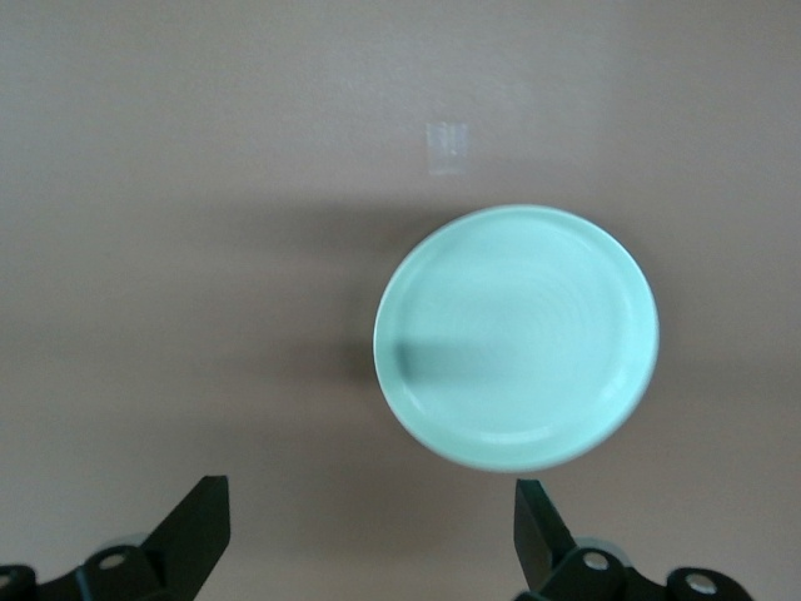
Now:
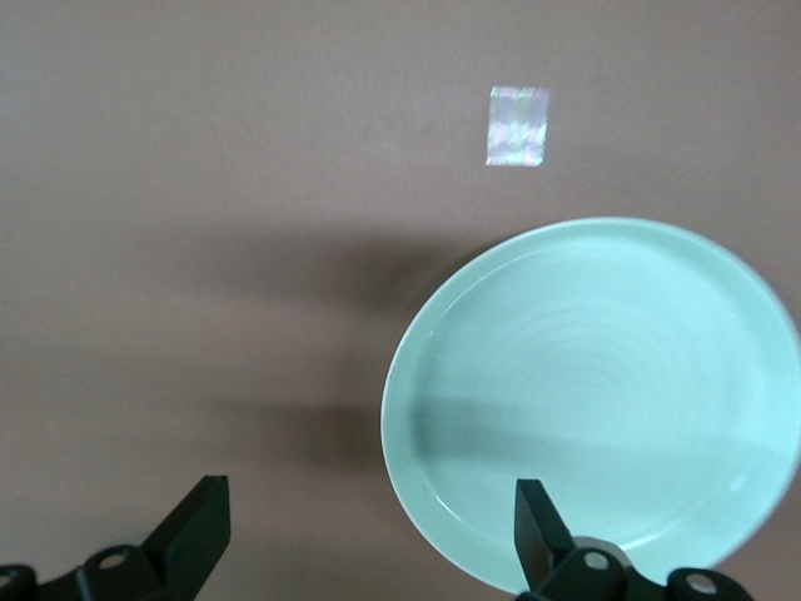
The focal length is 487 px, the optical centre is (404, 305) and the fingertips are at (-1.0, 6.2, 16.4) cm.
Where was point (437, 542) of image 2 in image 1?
[421, 437]
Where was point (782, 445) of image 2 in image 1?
[646, 345]
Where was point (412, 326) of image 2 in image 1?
[389, 287]
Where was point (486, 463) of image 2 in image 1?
[451, 380]
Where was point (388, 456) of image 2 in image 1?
[381, 379]
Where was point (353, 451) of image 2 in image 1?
[353, 372]
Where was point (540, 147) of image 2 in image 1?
[464, 160]
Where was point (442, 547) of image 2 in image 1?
[424, 441]
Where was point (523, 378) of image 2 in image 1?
[471, 318]
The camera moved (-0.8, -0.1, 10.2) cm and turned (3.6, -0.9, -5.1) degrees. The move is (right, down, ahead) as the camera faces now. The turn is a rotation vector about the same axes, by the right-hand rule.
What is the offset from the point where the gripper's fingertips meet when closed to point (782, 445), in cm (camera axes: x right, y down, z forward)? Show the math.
In image 1: (646, 345)
Lens distortion: small
Without the rotation = (646, 345) rotated by (-3.6, 0.9, 5.1) degrees = (652, 399)
Parallax in x = 652 - 782 = -130 px
Pixels from centre = 652 - 404 = 248 px
Depth = (focal length * move right - pixels from centre * move ahead) / parallax = (487 * (-0.8) - 248 * 10.2) / (-130) = (-389.6 - 2529.6) / (-130) = -2919.2 / (-130) = 22.5 cm
Right of the camera ~ 17.7 cm
Down from the camera ~ 6.5 cm
From the fingertips = (right, down, depth) - fingertips = (17.7, 6.5, 22.5) - (-1.0, 6.2, 16.4) = (18.7, 0.3, 6.1) cm
Is that point where the fingertips would close? no
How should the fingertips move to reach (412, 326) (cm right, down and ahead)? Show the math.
In image 1: (389, 287)
Lens distortion: small
Without the rotation = (389, 287) rotated by (-3.6, 0.9, 5.1) degrees = (397, 317)
Parallax in x = 397 - 412 = -15 px
Pixels from centre = 397 - 404 = -7 px
Depth = (focal length * move right - pixels from centre * move ahead) / parallax = (487 * (-0.8) - (-7) * 10.2) / (-15) = (-389.6 - (-71.4)) / (-15) = -318.2 / (-15) = 21.2 cm
Right of the camera = (x - centre x) * depth / focal length = (412 - 404) * 21.2 / 487 = 0.3 cm
Down from the camera = (y - centre y) * depth / focal length = (326 - 305) * 21.2 / 487 = 0.9 cm
From the fingertips = (right, down, depth) - fingertips = (0.3, 0.9, 21.2) - (-1.0, 6.2, 16.4) = (1.3, -5.3, 4.8) cm
Is that point where the fingertips would close? no
